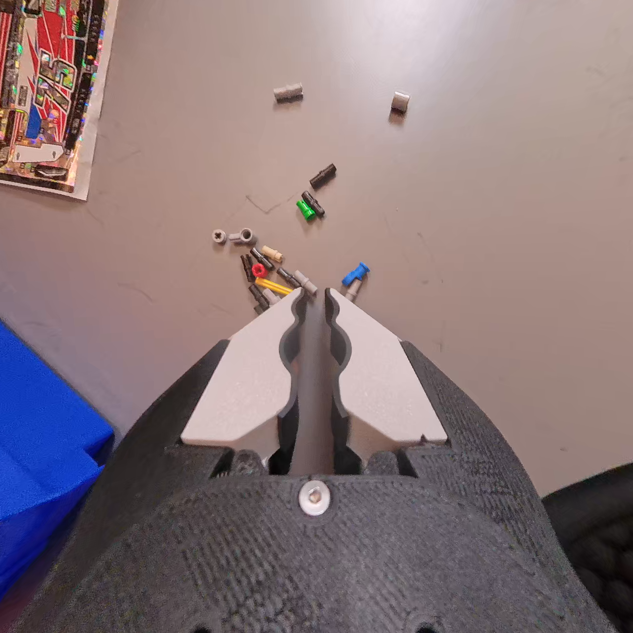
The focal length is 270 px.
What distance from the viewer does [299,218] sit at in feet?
0.512

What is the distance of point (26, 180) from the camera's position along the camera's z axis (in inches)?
6.74

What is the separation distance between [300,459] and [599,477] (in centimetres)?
16.2

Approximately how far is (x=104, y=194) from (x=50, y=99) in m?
0.069

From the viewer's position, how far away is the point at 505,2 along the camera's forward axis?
13.8cm

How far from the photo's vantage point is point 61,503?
0.134 m

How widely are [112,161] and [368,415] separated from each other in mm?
211

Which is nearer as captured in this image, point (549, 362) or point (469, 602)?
point (469, 602)

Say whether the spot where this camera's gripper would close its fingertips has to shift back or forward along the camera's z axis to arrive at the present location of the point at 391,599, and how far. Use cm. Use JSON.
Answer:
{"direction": "back", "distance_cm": 11.4}

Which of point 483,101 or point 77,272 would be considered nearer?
point 483,101

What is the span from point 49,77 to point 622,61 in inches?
12.78

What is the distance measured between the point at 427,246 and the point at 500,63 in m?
0.100

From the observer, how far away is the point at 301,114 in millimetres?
153

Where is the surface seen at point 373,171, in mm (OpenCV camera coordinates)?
(32, -82, 150)

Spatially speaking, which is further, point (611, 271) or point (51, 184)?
point (51, 184)

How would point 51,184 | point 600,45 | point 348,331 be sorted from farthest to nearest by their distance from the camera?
point 51,184 → point 600,45 → point 348,331

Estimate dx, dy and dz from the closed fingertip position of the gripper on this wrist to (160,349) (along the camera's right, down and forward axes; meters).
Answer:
(-0.099, 0.035, 0.017)

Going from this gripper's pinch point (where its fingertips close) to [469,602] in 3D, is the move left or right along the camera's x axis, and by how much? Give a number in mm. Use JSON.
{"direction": "right", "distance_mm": 22}

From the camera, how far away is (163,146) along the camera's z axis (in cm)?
16.2

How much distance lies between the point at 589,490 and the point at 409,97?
0.227 meters

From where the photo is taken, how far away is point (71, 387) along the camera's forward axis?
0.178 metres

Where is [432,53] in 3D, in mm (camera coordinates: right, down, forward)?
(62, -142, 143)

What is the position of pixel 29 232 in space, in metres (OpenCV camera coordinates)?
(-0.189, -0.055, 0.175)

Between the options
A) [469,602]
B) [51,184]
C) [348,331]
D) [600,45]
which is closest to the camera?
[469,602]

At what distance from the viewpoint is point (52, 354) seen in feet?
0.582

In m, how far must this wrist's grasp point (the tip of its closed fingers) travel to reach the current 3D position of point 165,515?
0.119

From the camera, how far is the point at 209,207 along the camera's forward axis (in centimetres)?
16.1
